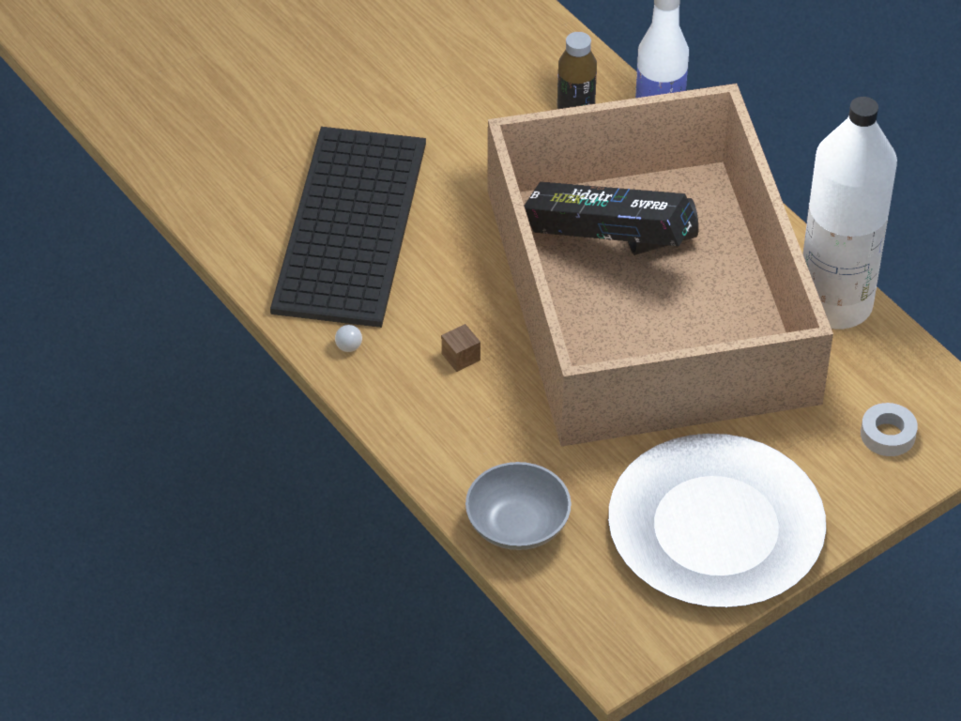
estimated depth of the ball at pixel (348, 338) ... 3.0 metres
estimated depth of the bowl at pixel (518, 505) ... 2.9 metres
estimated depth of point (697, 151) ... 3.2 metres
estimated depth of the bottle at pixel (576, 72) ... 3.2 metres
